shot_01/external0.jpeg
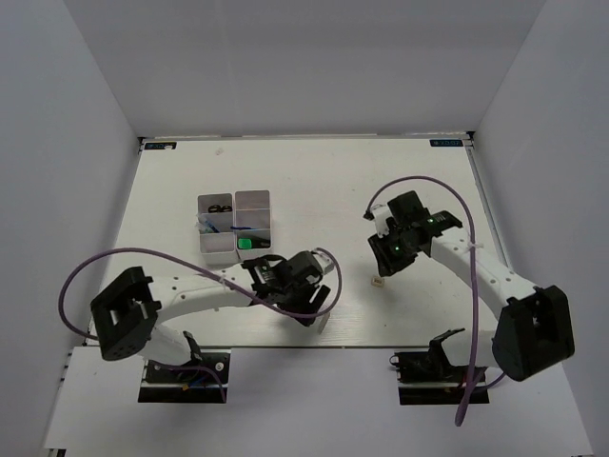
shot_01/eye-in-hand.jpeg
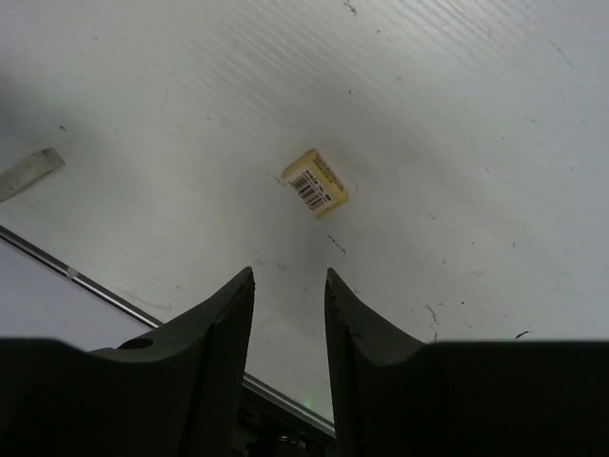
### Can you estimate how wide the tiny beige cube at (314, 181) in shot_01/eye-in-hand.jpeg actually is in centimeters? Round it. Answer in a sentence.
To fit around the tiny beige cube at (314, 181) in shot_01/eye-in-hand.jpeg, the fingers should spread 2 centimetres.

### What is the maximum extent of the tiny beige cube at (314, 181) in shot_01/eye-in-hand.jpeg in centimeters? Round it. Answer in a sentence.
End to end, the tiny beige cube at (314, 181) in shot_01/eye-in-hand.jpeg spans about 3 centimetres.

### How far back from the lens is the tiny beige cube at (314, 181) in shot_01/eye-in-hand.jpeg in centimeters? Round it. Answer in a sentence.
Measured from the camera, the tiny beige cube at (314, 181) in shot_01/eye-in-hand.jpeg is 20 centimetres away.

